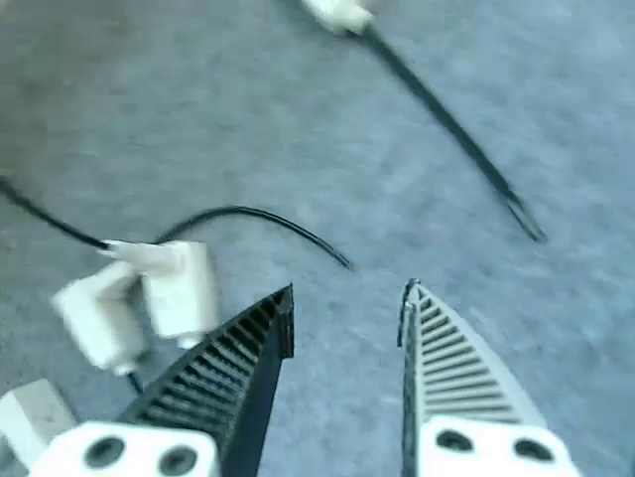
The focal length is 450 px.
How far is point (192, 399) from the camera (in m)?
0.087
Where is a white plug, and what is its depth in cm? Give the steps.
Pixel: (93, 308)
Edges: (88, 276), (132, 370)
Size in pixels = sqrt((132 - 88)^2 + (370 - 276)^2) = 104 px
Actual size: about 5.8 cm
Depth = focal length * actual size / size in pixels = 450 * 5.8 / 104 = 25.1 cm
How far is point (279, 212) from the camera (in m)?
0.241
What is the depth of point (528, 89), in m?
0.204
